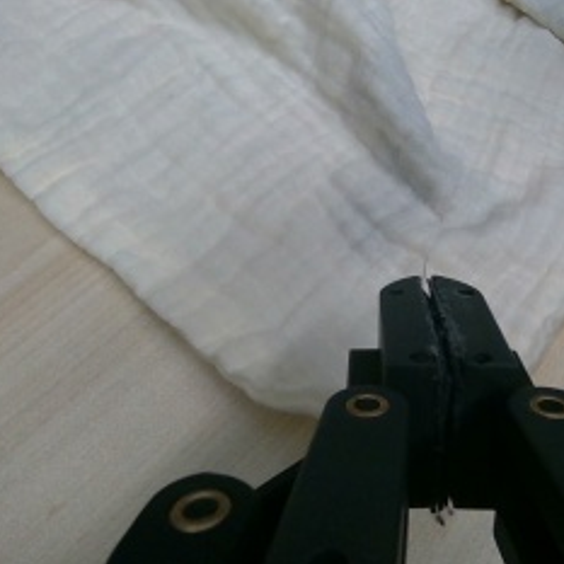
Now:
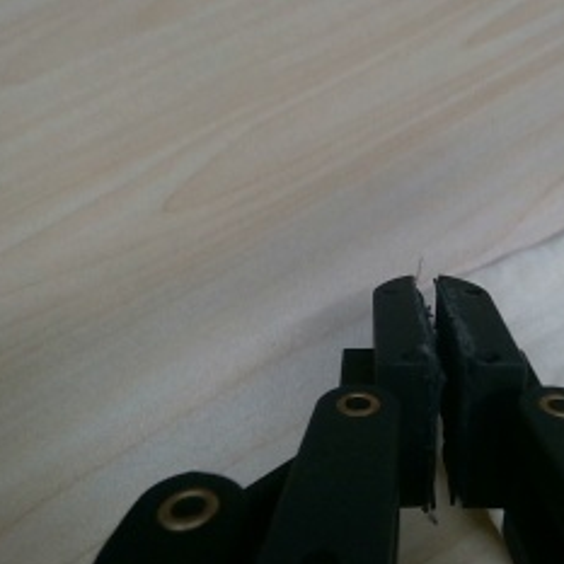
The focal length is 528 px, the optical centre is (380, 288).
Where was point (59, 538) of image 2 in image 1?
out of view
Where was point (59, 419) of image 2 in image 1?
out of view
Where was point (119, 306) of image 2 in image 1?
out of view
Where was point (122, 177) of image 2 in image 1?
out of view
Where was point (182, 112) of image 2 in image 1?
out of view
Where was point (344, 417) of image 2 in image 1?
on the gripper
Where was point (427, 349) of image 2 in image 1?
on the gripper
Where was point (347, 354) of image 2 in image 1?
on the gripper
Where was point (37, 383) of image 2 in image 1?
out of view
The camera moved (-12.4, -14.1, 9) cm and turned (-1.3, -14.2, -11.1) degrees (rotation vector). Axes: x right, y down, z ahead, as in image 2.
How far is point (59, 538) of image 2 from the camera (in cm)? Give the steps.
Match in image 1: out of view, so can't triangulate
Depth ~ 10.3 cm
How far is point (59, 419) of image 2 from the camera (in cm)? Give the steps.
Match in image 1: out of view, so can't triangulate
Depth ~ 11.3 cm
